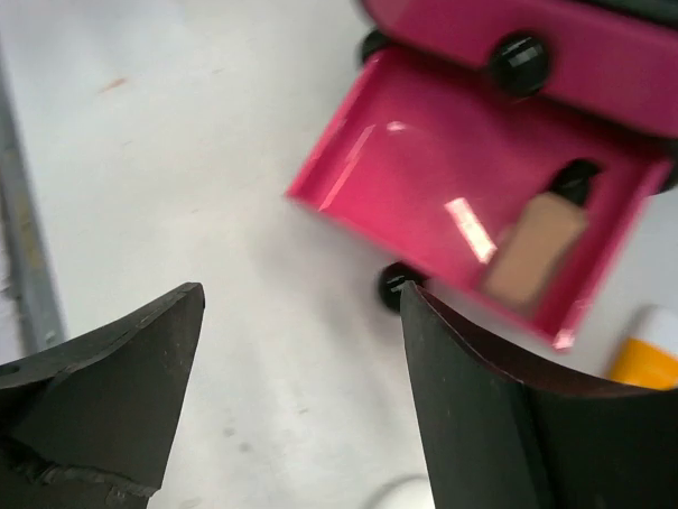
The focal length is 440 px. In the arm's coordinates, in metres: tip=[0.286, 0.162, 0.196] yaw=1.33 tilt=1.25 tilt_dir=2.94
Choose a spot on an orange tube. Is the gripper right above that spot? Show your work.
Orange tube: pixel (647, 369)
Going straight down, the gripper lands at: (340, 358)
Offset right in the picture ≈ 0.193 m
Offset up in the picture ≈ -0.010 m
Picture right, in the arm's axes = (cos(yaw), sin(yaw)) = (cos(1.33), sin(1.33)) = (0.238, 0.971)
Picture up, in the arm's axes = (-sin(yaw), cos(yaw)) = (-0.971, 0.238)
Move = offset right * picture right + offset up * picture up = 0.193 * (0.238, 0.971) + (-0.010) * (-0.971, 0.238) = (0.056, 0.185) m
Goal = tip + move = (0.286, 0.162) + (0.056, 0.185) = (0.342, 0.347) m
Distance to move = sqrt(0.056^2 + 0.185^2) = 0.193 m
Lined up (within 0.02 m)? 0.193 >= 0.02, so no
